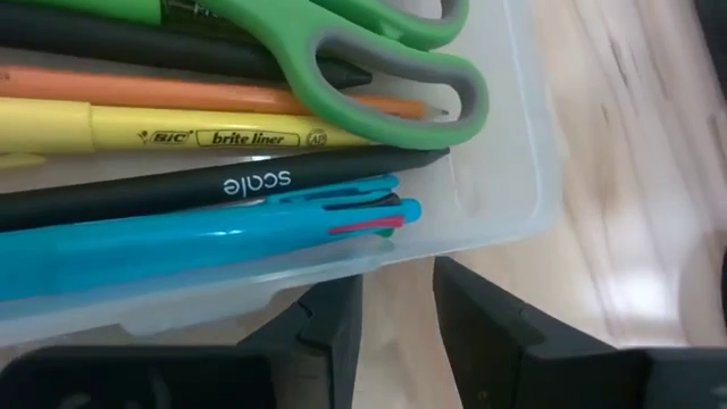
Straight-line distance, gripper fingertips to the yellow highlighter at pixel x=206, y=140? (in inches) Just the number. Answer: 2.5
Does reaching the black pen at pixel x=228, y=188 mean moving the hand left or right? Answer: left
